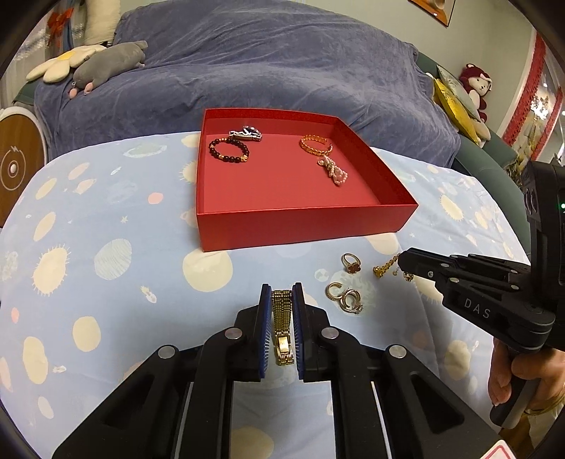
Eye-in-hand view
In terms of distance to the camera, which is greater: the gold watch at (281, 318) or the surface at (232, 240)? surface at (232, 240)
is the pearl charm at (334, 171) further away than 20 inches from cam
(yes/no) No.
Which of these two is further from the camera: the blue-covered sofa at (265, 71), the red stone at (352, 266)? blue-covered sofa
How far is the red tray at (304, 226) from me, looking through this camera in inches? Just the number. 7.8
